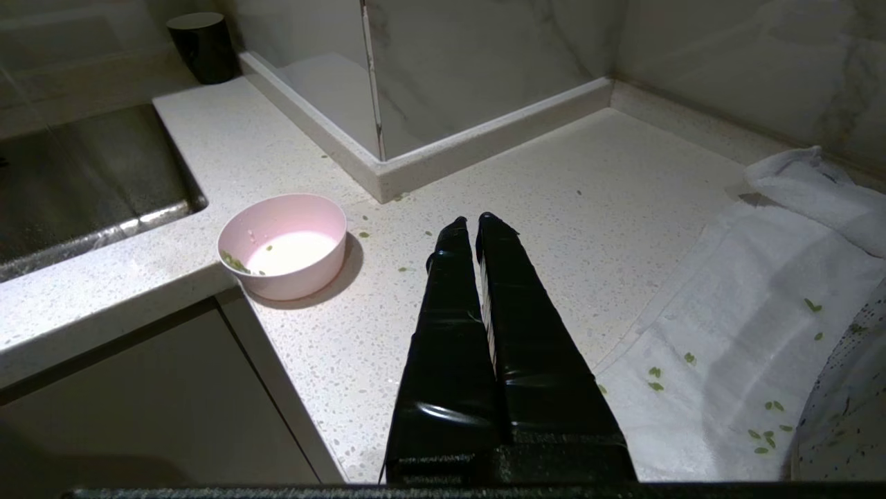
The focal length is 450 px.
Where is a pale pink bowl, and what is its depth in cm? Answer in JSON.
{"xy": [284, 234], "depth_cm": 48.1}
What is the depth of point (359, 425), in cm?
33.1
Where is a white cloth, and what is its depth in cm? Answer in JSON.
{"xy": [730, 316], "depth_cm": 38.9}
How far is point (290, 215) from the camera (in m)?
0.474
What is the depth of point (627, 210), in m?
0.505
